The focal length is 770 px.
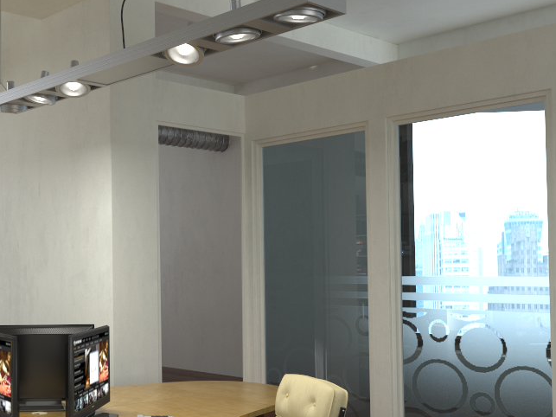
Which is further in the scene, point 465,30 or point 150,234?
point 465,30

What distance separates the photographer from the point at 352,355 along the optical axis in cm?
725

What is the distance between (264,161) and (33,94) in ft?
10.5

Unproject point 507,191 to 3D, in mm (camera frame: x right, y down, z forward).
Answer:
(1687, -118, 6507)

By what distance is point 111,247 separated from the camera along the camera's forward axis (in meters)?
6.57

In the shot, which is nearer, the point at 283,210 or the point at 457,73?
the point at 457,73

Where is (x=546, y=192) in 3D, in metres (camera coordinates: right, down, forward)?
(1.90, -0.10, 6.31)

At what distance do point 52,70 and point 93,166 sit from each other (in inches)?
47.0

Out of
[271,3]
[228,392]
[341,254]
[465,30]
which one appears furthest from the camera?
[465,30]

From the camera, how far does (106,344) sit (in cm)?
484

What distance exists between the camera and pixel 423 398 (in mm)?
6819

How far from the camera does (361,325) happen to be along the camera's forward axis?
23.6ft

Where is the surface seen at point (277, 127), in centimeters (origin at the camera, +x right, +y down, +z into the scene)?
(-2, -79, 779)

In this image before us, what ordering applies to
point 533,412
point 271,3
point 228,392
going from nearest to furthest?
1. point 271,3
2. point 228,392
3. point 533,412

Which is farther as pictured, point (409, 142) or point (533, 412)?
point (409, 142)

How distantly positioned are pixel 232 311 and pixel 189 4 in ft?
18.4

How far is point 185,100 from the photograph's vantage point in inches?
291

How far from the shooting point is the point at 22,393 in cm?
476

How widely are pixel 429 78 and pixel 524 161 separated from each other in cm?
102

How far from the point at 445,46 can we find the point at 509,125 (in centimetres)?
374

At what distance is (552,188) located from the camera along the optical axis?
625cm

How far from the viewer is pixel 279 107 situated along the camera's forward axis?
7.79 m

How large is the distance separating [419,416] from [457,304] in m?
1.00
